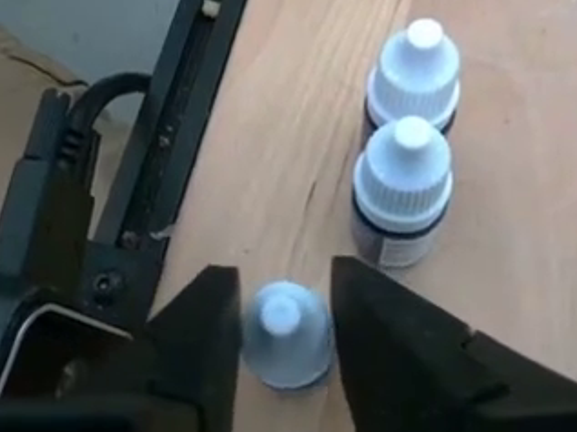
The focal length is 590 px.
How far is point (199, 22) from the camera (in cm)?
17.0
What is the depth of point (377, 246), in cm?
12.3
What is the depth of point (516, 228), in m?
0.132
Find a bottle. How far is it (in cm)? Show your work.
Position in the image: (401, 186)
Edge pixels: (354, 192), (450, 192)
Apparent size = 450 − 354 = 96 px
Actual size ≈ 1.7 cm
Depth = focal length × actual size / apparent size = 590 × 1.7 / 96 = 10.4 cm
